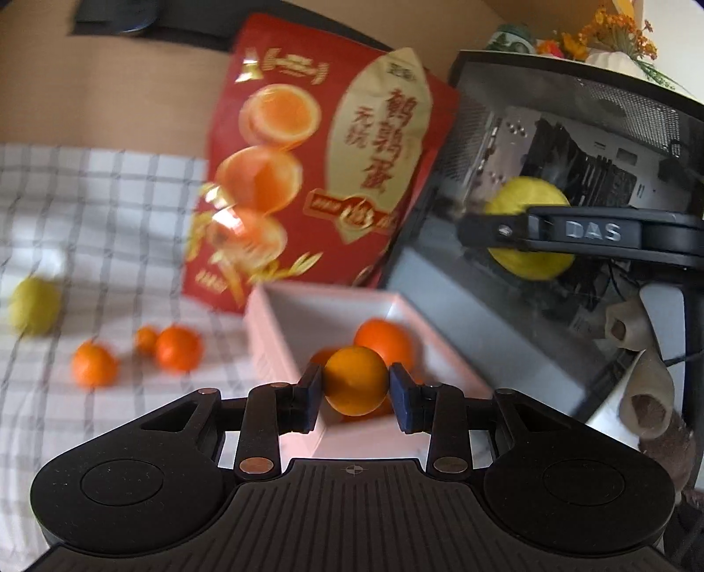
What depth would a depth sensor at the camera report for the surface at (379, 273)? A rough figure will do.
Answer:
~44 cm.
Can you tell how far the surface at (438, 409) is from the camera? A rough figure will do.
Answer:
~9 cm.
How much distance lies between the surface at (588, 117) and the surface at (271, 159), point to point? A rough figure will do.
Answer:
~39 cm.
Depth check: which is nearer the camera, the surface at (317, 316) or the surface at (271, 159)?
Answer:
The surface at (271, 159).
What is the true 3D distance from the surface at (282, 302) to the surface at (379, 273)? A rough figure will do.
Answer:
~14 cm.
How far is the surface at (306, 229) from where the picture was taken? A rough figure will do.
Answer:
~35 cm.
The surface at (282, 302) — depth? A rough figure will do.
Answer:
~36 cm.
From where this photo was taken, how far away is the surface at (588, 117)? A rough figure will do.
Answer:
~29 cm.
